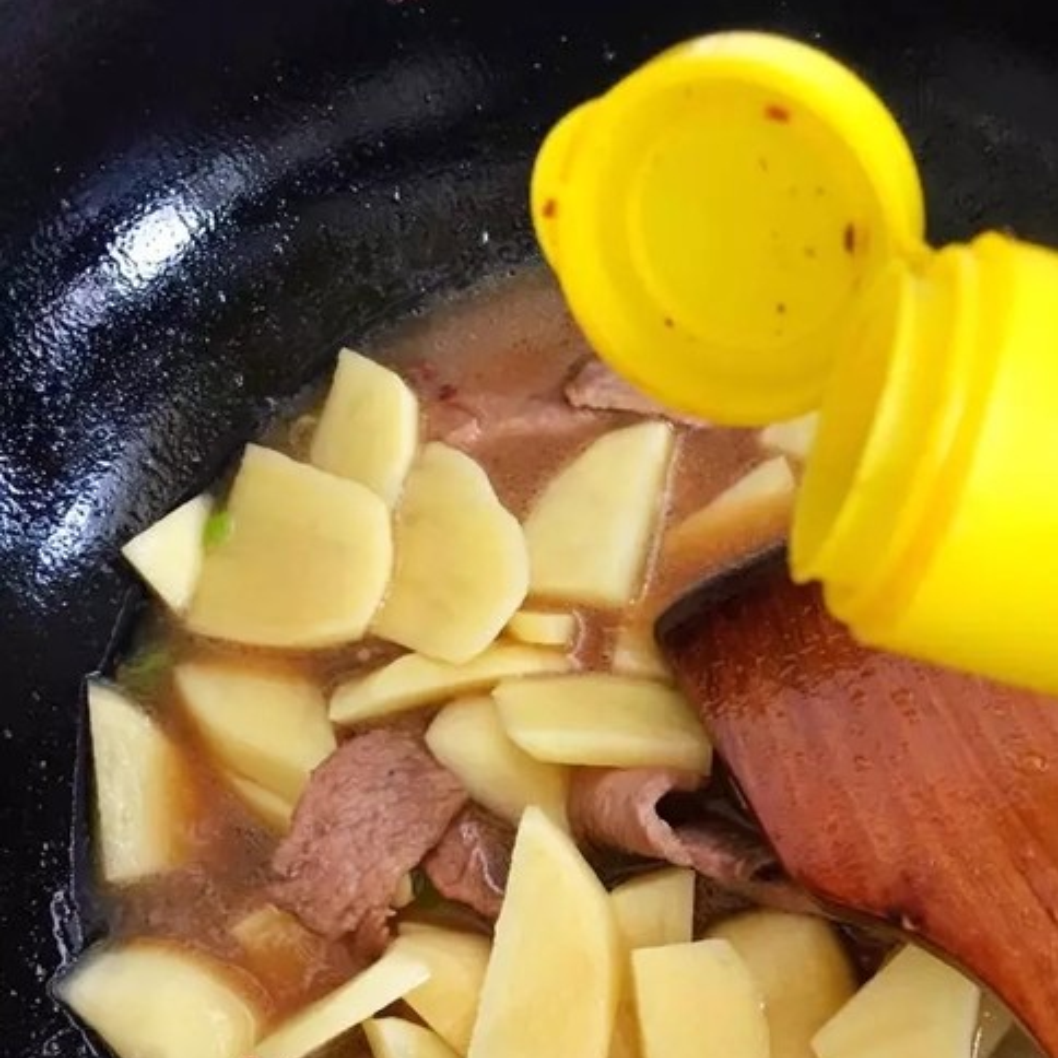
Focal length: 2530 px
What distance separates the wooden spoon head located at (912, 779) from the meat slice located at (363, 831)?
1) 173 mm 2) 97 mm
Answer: 2)
